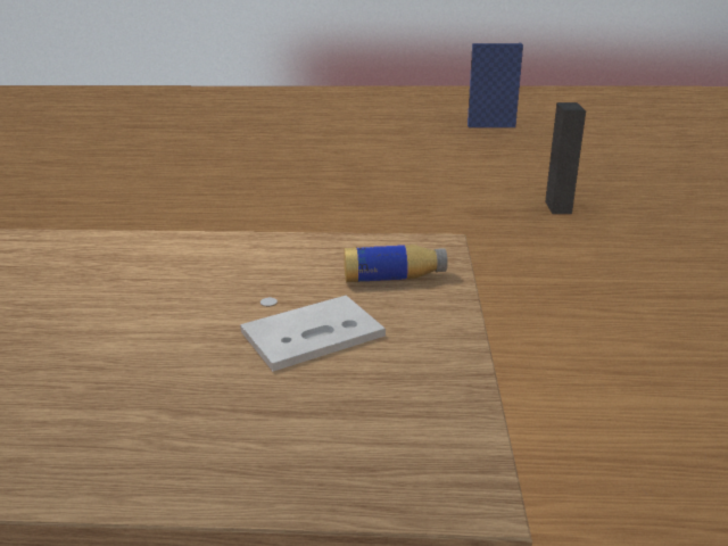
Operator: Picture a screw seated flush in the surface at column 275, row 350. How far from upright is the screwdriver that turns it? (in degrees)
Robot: 0°
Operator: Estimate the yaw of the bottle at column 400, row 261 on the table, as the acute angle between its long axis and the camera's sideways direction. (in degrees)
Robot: 6°
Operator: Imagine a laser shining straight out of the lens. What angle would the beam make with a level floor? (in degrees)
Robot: 26°
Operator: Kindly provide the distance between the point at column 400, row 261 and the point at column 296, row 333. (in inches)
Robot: 7 inches
